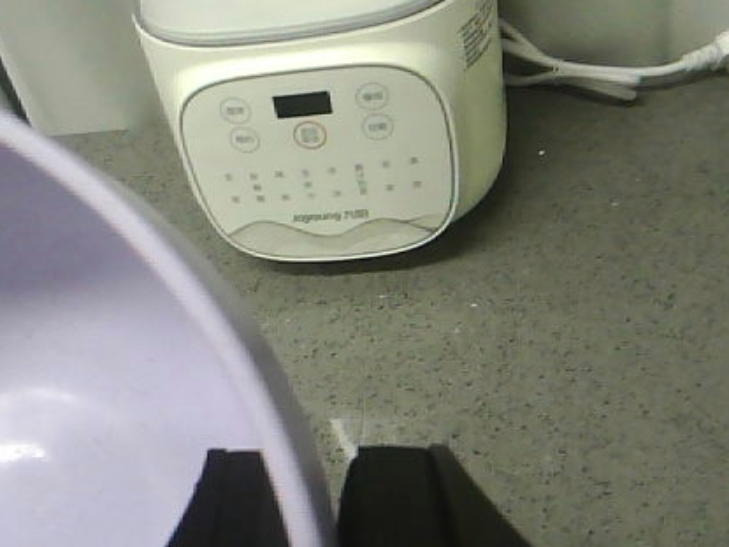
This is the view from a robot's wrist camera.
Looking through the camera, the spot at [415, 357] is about 490mm away.
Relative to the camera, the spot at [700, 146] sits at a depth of 574mm.
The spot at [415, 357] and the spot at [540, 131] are 212mm apart.
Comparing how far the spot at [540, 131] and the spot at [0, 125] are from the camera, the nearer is the spot at [0, 125].
